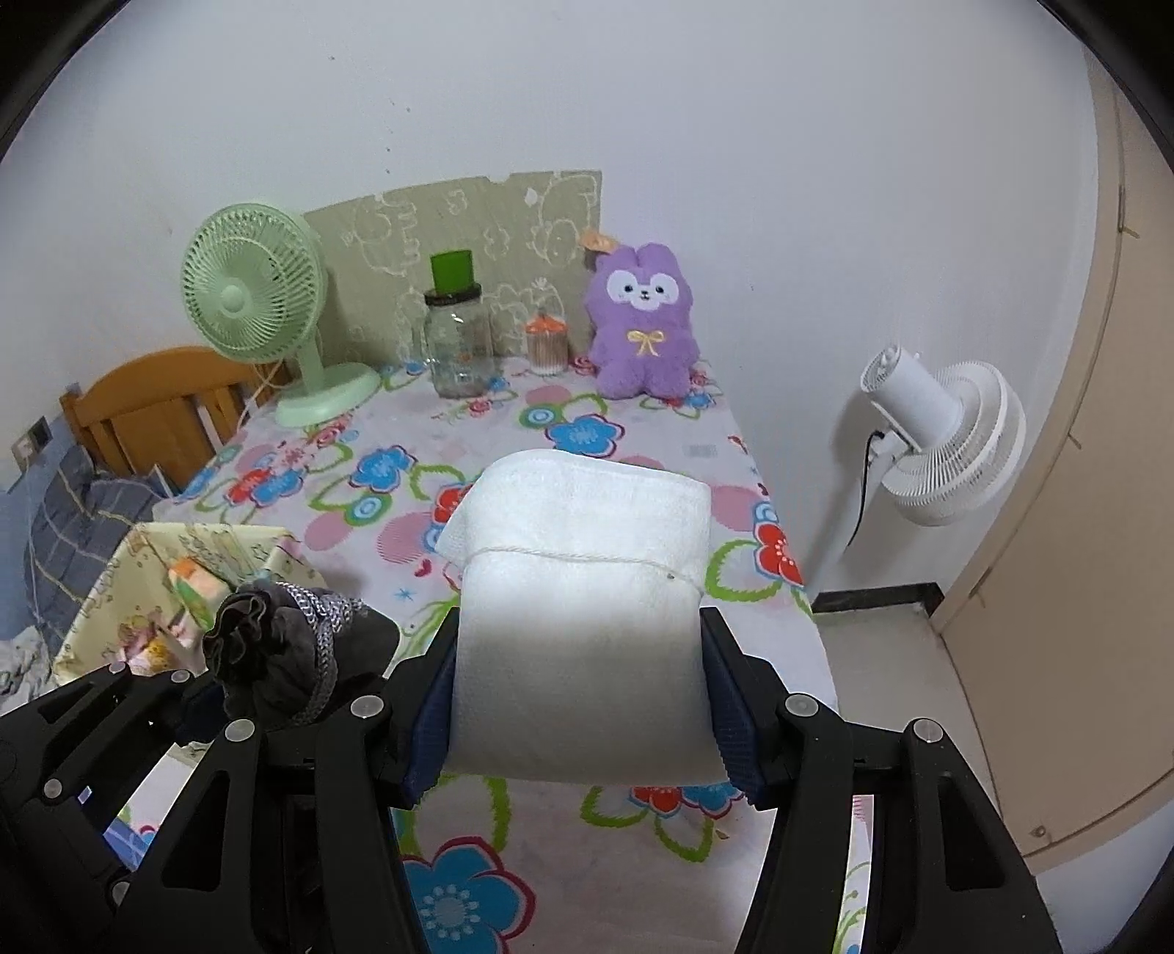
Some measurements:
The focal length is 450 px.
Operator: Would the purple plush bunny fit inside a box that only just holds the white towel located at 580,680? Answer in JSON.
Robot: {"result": "no"}
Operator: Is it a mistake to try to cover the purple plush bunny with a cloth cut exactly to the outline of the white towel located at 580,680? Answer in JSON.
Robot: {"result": "yes"}
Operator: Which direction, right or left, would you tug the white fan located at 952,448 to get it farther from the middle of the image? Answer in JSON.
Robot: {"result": "right"}
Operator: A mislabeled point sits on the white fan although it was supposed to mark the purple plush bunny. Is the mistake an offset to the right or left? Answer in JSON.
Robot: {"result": "right"}
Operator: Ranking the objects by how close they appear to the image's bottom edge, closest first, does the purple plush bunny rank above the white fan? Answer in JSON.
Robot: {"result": "no"}
